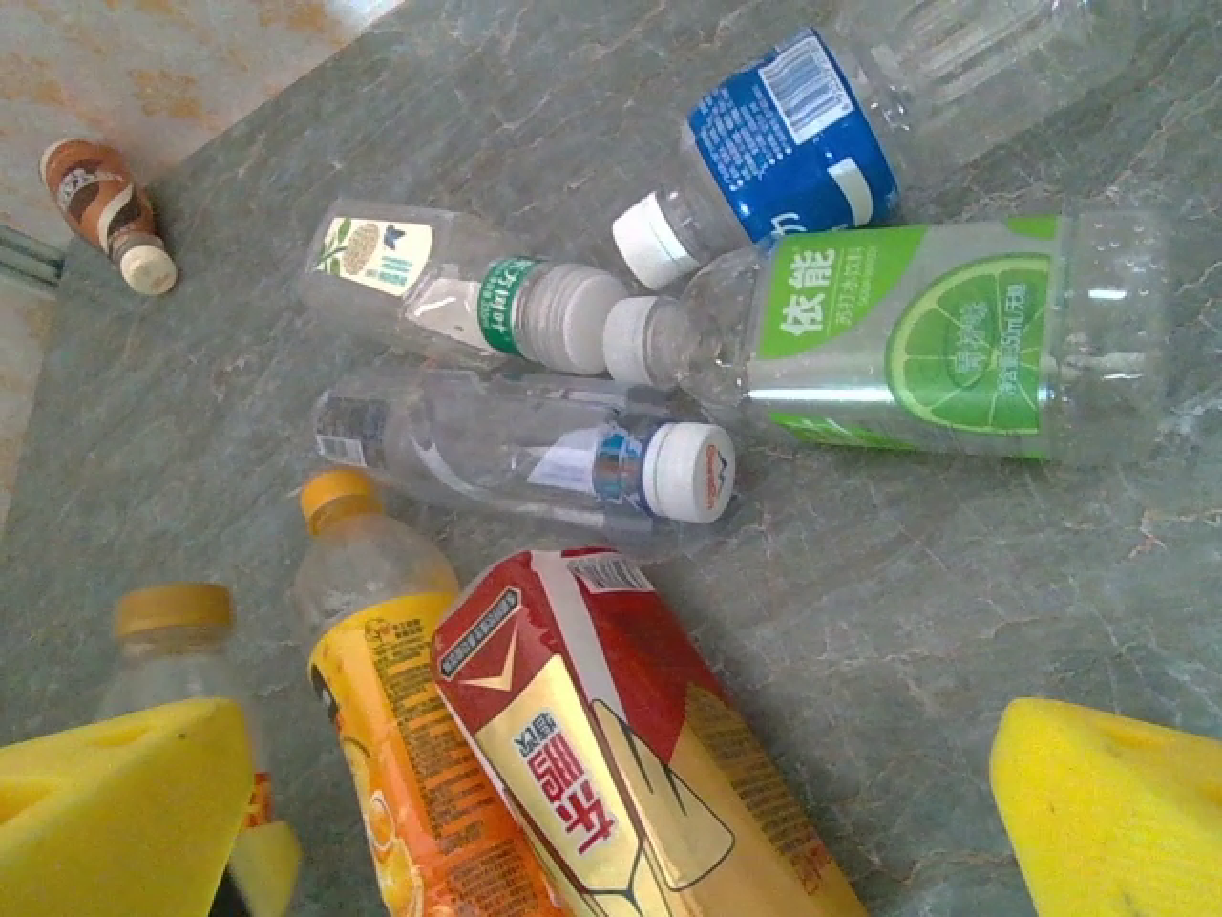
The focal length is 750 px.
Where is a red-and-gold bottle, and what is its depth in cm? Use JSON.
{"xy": [611, 763], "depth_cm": 19.2}
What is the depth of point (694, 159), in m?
0.243
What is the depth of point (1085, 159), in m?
0.233
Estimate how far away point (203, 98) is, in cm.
55.0
